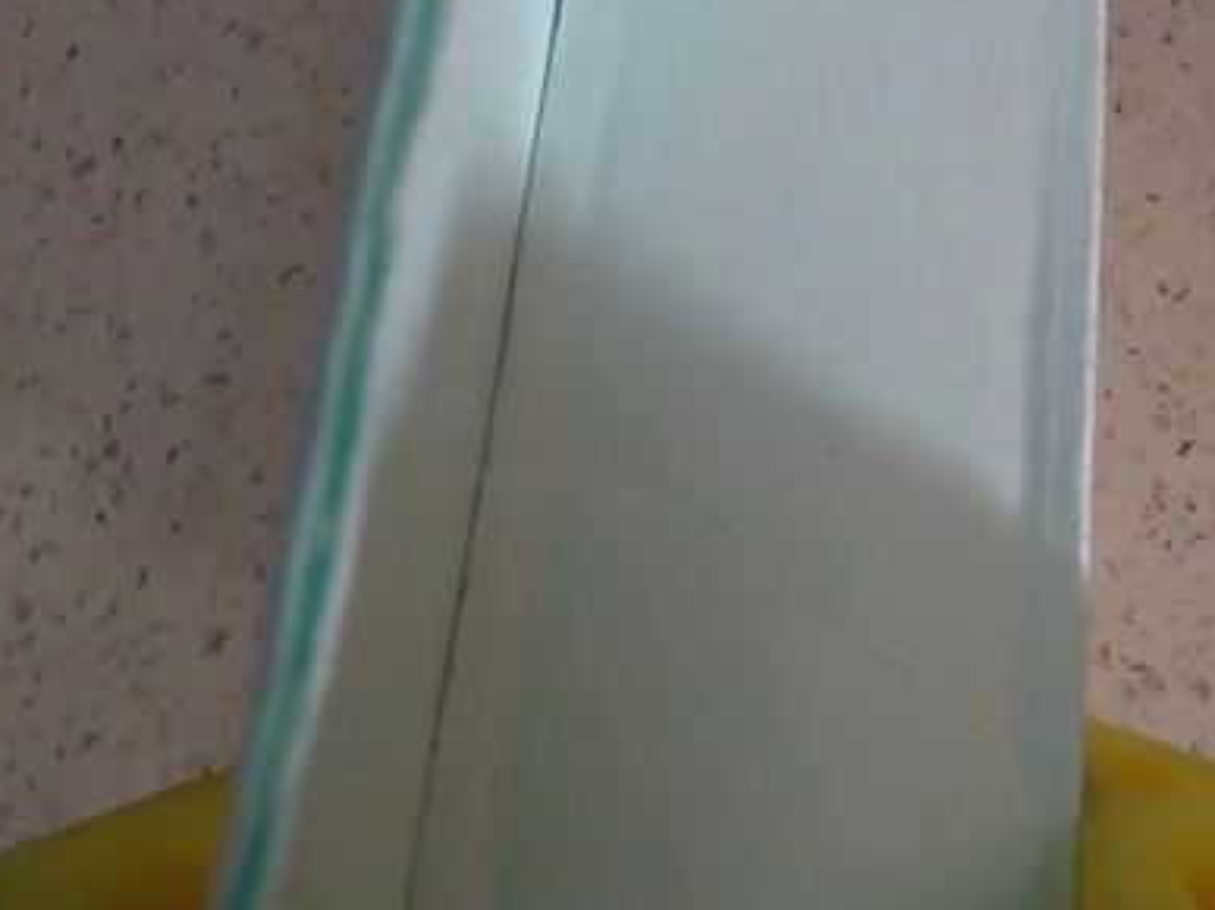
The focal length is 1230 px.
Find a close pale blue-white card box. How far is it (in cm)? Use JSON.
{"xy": [667, 754], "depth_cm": 7.0}
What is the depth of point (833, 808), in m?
0.069
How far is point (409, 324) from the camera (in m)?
0.066
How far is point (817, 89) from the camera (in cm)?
8.2
